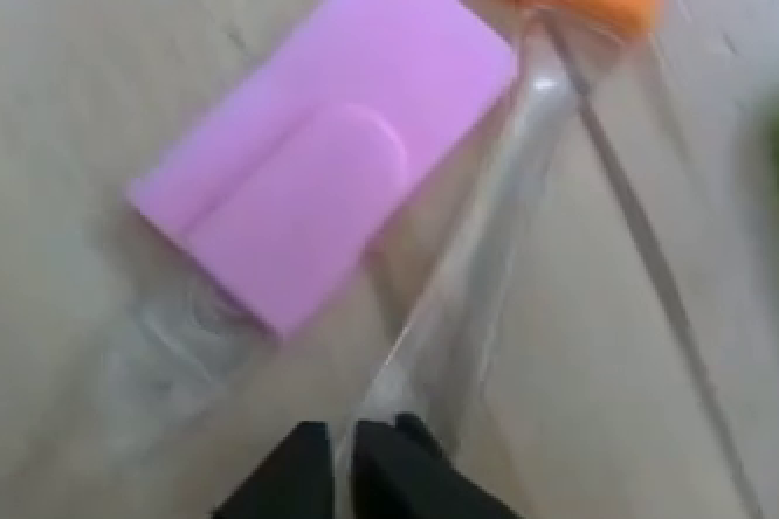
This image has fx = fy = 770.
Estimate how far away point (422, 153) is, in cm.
10.6
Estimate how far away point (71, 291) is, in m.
0.10
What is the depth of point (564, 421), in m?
0.11
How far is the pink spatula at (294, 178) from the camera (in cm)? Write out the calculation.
Physical size ≈ 8.0 cm
Edges: (61, 412), (464, 9)
Size in the image = sqrt((464 - 61)^2 + (412 - 9)^2) = 570 px
Depth = focal length * physical size / size in the image = 770 * 8.0 / 570 = 10.8 cm
